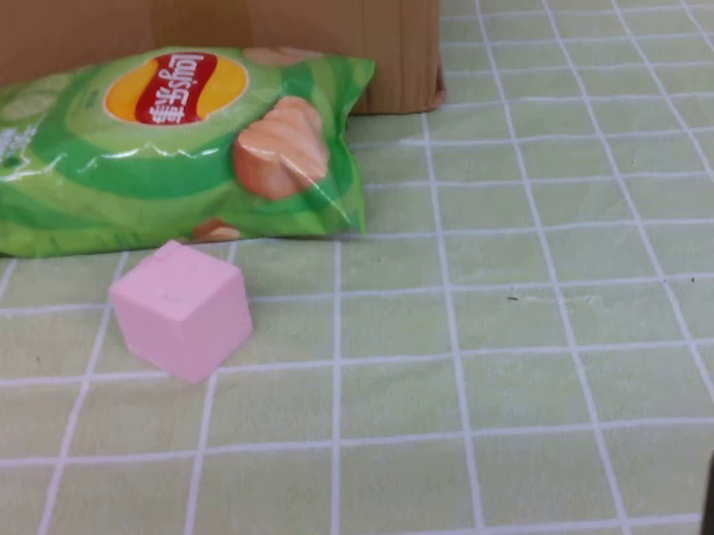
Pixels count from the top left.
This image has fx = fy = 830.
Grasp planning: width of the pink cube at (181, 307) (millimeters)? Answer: around 55 millimeters
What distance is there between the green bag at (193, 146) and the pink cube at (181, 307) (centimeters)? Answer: around 8.2 centimeters
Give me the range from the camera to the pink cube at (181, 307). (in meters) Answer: around 0.313 meters
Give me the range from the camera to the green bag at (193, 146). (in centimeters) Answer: around 35.7 centimeters
